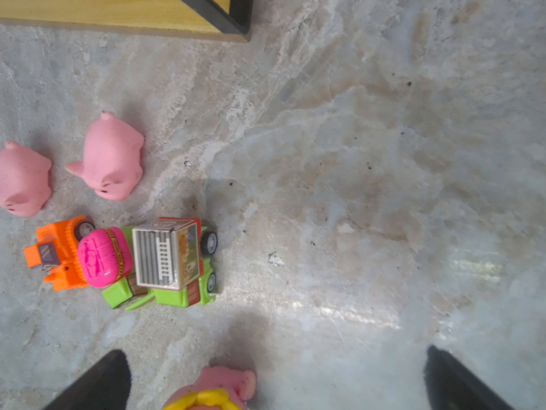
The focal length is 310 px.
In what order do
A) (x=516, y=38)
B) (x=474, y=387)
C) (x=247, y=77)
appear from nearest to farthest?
(x=474, y=387)
(x=516, y=38)
(x=247, y=77)

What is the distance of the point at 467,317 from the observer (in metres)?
0.149

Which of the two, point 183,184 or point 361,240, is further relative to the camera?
point 183,184

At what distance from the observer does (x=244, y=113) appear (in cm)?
17.1

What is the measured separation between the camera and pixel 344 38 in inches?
5.86

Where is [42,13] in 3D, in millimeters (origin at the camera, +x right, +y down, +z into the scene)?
(-146, -114, 193)

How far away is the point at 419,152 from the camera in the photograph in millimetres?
145

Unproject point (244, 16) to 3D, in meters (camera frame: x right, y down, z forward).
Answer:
(-0.014, -0.086, 0.148)

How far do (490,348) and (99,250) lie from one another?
0.672ft

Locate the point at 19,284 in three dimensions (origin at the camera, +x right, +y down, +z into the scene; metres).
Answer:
(-0.199, 0.058, 0.250)

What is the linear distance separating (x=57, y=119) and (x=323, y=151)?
186 millimetres

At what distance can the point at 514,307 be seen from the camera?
14.2 centimetres

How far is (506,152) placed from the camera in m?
0.134

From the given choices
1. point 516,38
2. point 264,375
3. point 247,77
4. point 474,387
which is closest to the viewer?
point 474,387

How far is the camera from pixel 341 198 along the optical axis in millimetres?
160

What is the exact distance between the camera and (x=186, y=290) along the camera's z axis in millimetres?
166

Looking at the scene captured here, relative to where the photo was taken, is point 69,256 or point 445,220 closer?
point 445,220

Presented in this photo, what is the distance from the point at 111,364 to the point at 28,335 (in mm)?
230

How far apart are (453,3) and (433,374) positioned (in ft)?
0.460

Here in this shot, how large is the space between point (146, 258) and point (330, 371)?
0.115m

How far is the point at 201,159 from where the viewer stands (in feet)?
0.602

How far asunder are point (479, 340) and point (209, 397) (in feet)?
0.433
